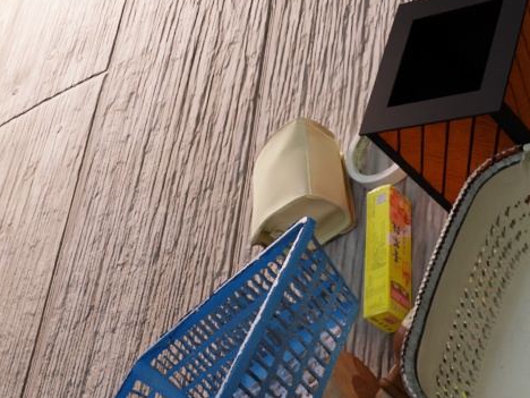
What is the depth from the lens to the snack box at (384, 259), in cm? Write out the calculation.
Edges: (390, 185), (387, 333)
Actual span across the line of sight ≈ 14.3 cm
Apparent span = sqrt((390 - 387)^2 + (333 - 185)^2) = 148 px
Focal length ≈ 1040 px
Distance = focal length * actual span / apparent span = 1040 * 14.3 / 148 = 100.5 cm
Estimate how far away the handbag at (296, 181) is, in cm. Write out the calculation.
Edges: (319, 123), (319, 243)
Actual span across the line of sight ≈ 12.8 cm
Apparent span = 243 - 123 = 120 px
Distance = focal length * actual span / apparent span = 1040 * 12.8 / 120 = 110.9 cm
